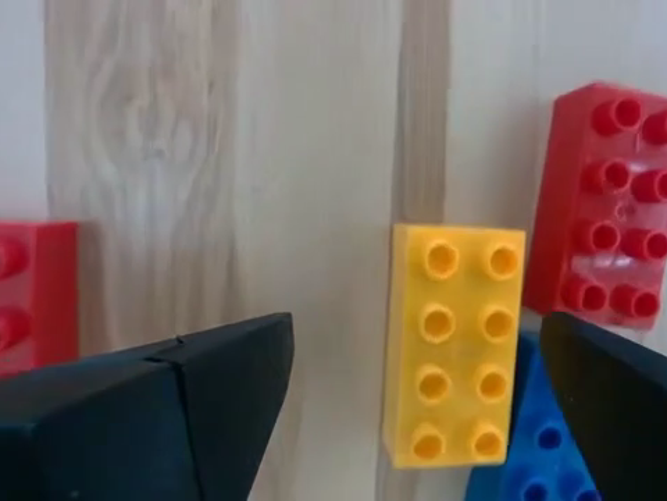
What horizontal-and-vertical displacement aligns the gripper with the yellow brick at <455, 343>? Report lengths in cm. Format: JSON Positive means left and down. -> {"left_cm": -0.9, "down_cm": 0.3}
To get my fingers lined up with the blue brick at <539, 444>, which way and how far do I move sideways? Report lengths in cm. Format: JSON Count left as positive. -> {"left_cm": -3.3}
